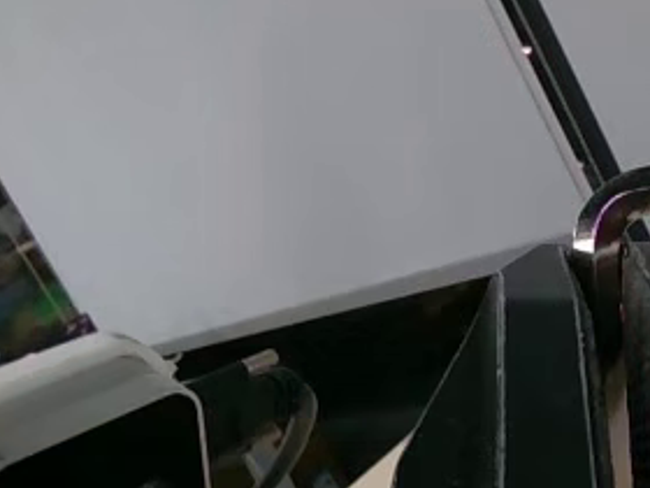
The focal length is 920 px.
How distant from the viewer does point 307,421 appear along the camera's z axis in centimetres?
21.0

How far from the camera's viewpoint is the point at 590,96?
0.949 meters

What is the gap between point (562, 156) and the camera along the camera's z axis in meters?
1.028

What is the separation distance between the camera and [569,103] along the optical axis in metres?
0.980

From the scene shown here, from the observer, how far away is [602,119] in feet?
3.127

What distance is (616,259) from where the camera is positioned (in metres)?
0.090

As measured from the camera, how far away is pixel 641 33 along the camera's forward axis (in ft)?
2.858

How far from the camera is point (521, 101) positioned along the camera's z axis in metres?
1.051

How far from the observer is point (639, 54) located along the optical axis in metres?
0.882
